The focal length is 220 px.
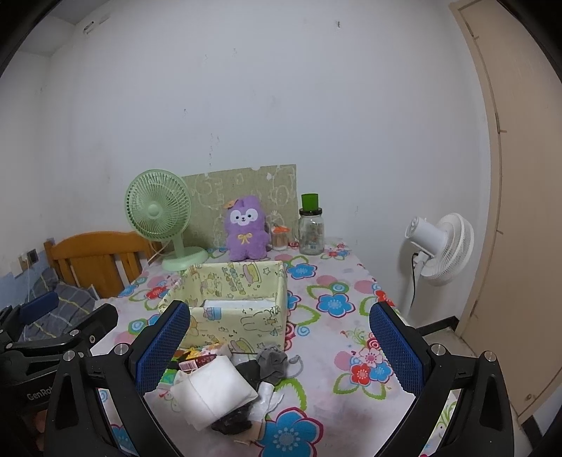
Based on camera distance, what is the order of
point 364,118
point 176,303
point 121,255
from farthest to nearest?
1. point 121,255
2. point 364,118
3. point 176,303

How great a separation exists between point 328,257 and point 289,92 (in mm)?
581

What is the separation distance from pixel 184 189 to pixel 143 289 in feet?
1.02

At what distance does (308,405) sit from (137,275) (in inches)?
34.85

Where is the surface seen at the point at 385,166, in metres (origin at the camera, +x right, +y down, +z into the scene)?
(0.404, -0.284, 0.722)

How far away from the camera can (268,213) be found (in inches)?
30.62

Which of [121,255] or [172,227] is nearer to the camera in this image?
[172,227]

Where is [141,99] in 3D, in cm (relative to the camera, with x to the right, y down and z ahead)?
(-55.3, -56.7, 59.5)

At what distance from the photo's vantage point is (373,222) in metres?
0.79

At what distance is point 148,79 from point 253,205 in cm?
70.9

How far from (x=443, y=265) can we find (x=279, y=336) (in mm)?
635

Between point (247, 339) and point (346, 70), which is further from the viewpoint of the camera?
point (346, 70)

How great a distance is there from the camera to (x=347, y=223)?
79.2 cm

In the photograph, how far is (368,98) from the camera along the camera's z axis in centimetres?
63.5

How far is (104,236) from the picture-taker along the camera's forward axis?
0.74 m

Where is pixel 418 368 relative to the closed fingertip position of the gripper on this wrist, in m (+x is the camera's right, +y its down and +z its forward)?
(0.048, 0.009, -0.074)

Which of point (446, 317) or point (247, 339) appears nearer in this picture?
point (247, 339)

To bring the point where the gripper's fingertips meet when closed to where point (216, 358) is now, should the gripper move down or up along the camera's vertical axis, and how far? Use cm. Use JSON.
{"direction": "down", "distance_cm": 10.9}

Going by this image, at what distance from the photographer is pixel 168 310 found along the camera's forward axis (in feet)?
0.30

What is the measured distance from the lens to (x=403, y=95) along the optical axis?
619 mm

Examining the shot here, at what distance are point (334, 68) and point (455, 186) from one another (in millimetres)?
747

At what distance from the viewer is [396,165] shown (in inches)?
28.37

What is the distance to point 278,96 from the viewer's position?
2.087 feet

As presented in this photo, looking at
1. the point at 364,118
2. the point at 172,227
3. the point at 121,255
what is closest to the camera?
the point at 172,227

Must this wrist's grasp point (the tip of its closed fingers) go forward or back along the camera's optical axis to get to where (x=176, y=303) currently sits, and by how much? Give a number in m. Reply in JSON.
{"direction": "back", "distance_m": 0.031}

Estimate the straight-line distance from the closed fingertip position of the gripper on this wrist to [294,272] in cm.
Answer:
45.3

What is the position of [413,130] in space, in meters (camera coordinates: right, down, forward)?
(0.546, -0.447, 0.670)
